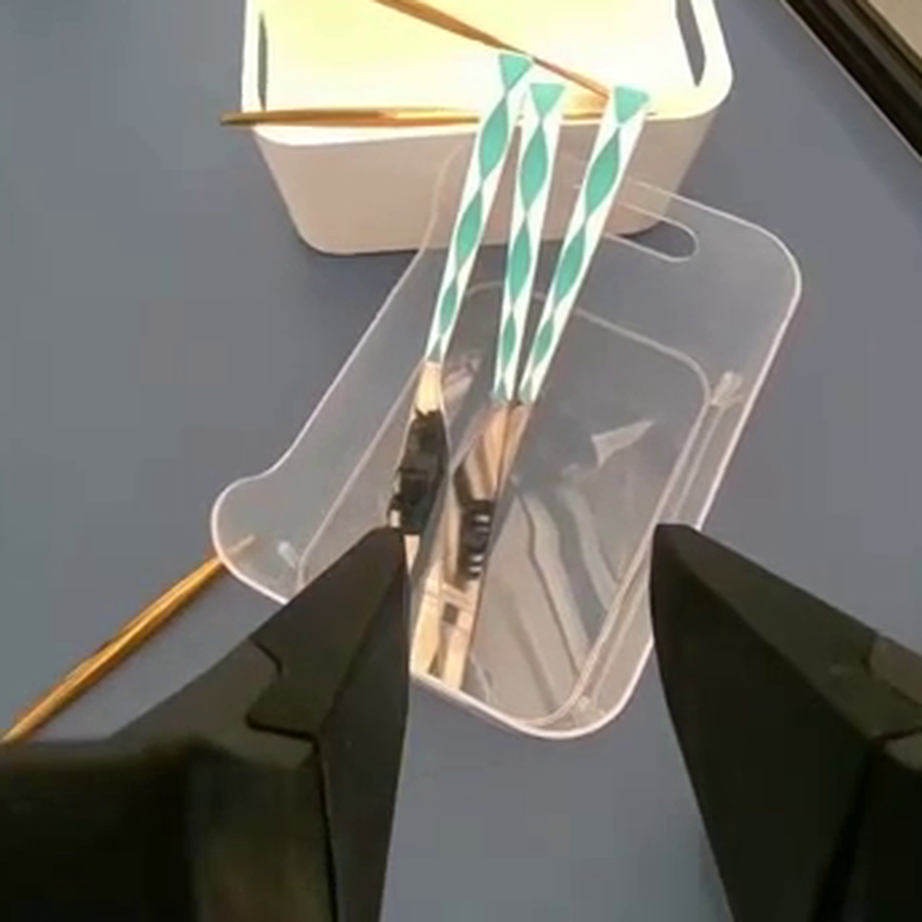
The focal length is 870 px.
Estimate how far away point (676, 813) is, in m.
0.303
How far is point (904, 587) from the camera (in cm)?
33.4
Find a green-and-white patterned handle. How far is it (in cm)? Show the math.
Position in the image: (630, 106)
Edges: (518, 400), (634, 90)
Apparent span = √((634 − 518)² + (400 − 90)²) = 331 px
True span ≈ 12.0 cm
Distance from the camera = focal length × true span / apparent span = 870 × 12.0 / 331 = 31.5 cm
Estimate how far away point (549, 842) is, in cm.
30.0
